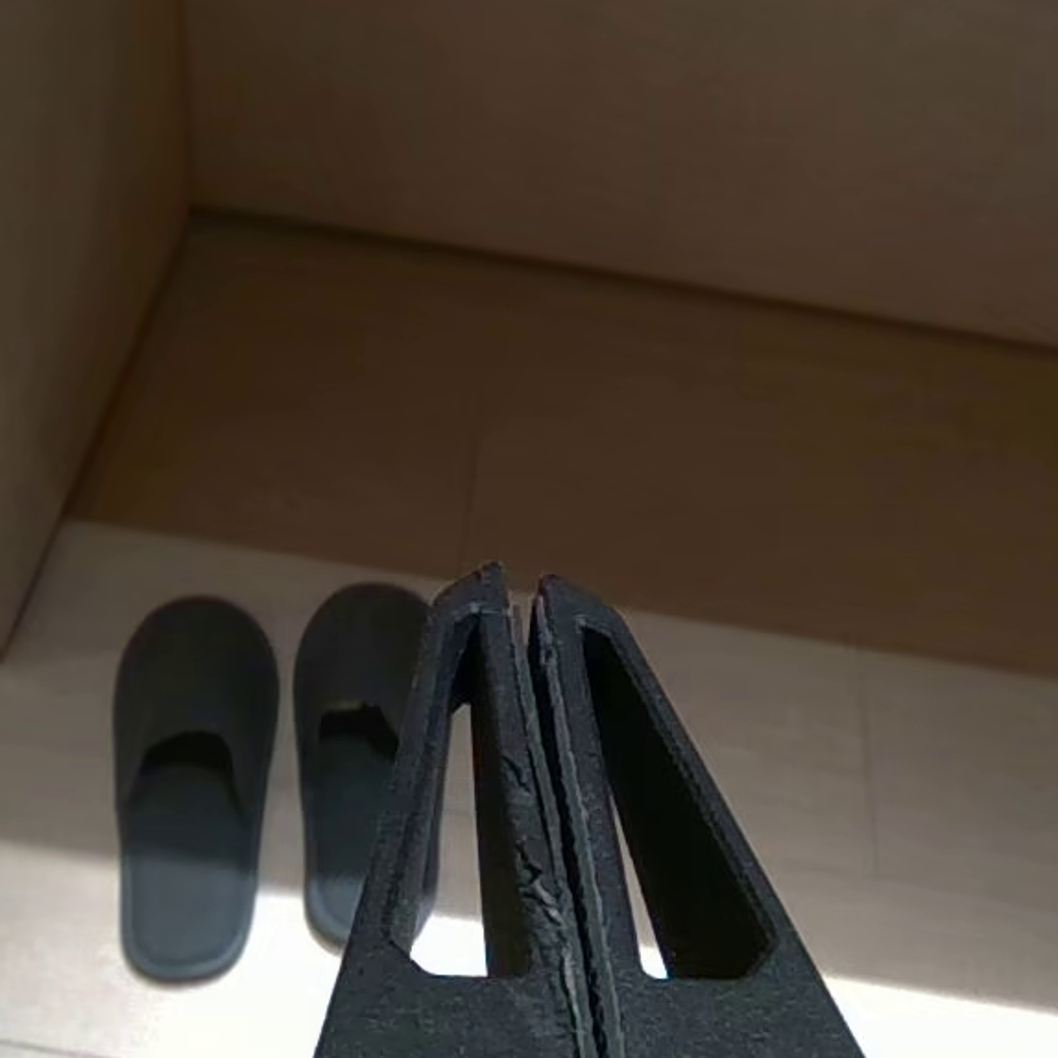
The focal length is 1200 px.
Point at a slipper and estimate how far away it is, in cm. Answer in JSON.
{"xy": [198, 663], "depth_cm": 78.4}
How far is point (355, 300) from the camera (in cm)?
105.9
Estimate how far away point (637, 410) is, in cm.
101.2
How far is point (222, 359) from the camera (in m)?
1.004
